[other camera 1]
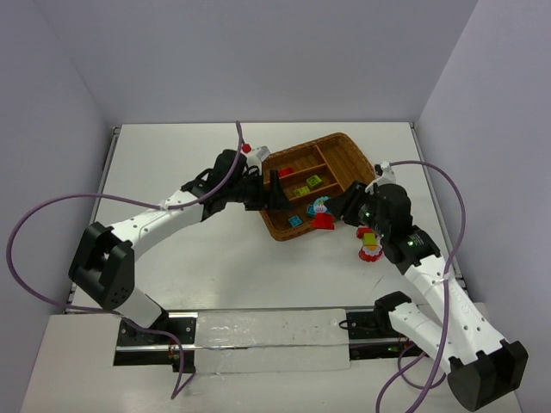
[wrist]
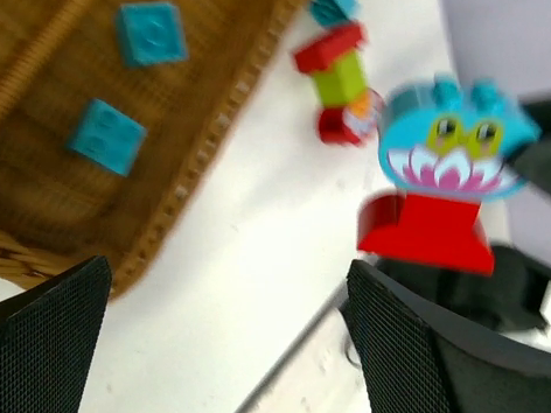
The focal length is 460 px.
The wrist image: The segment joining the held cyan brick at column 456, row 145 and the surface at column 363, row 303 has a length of 0.081 metres.
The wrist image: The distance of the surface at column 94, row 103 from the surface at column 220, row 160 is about 0.117 metres.
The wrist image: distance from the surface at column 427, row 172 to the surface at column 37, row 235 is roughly 0.201 metres
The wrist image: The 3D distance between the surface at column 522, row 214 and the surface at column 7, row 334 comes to 0.796 metres.
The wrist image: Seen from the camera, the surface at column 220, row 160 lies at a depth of 0.344 metres.
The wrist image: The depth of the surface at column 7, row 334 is 0.084 metres.
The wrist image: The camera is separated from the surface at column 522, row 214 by 0.746 metres.
